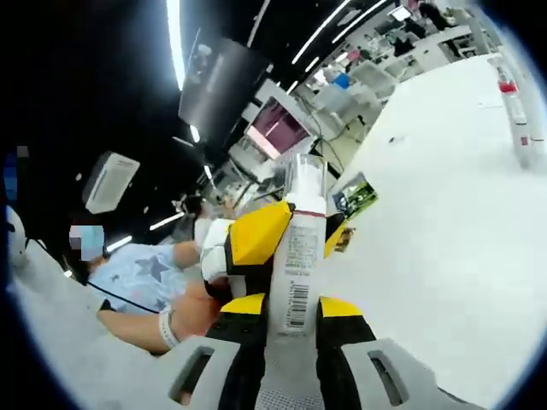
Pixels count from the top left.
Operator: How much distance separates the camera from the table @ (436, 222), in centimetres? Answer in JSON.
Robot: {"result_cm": 21}
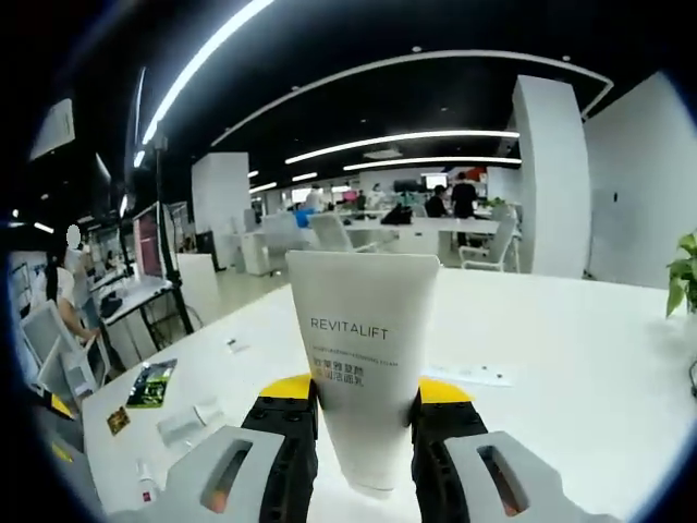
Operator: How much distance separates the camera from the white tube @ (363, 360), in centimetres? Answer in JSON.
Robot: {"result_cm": 8}
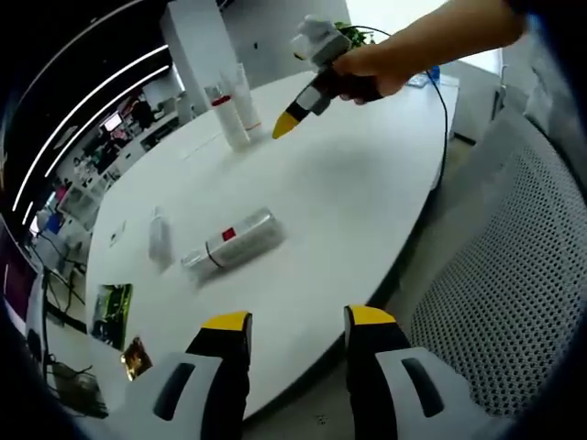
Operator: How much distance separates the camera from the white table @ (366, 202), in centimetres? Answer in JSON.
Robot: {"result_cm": 23}
